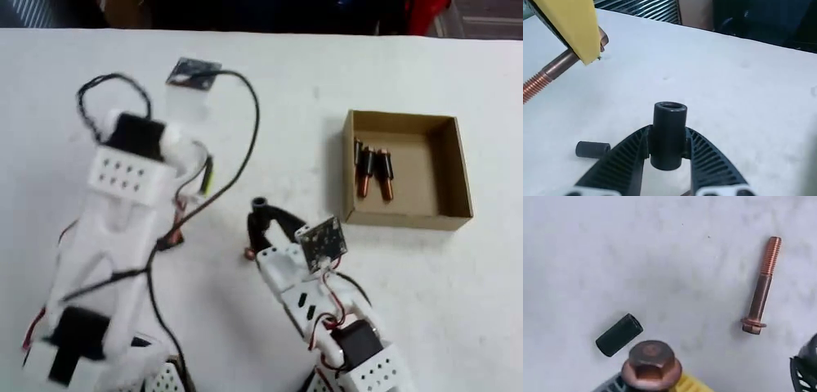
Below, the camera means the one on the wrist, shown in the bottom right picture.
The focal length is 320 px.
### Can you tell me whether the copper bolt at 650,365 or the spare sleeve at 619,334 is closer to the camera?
The copper bolt is nearer the lens.

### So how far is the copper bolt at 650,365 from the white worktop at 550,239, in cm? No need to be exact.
~17 cm

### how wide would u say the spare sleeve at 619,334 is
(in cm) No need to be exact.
It measures about 2 cm.

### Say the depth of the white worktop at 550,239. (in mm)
Its depth is about 243 mm.

